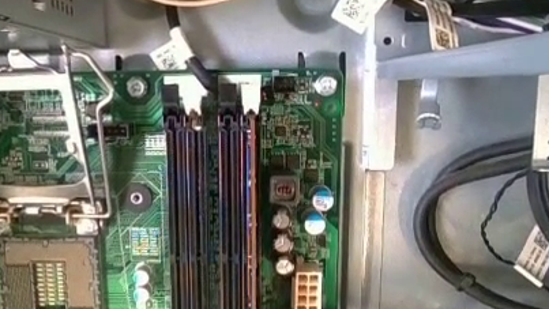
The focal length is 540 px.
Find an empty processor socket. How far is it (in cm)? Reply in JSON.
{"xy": [49, 286], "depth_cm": 22.2}
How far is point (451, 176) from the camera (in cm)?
21.3
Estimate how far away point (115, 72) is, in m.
0.206
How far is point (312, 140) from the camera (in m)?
0.208
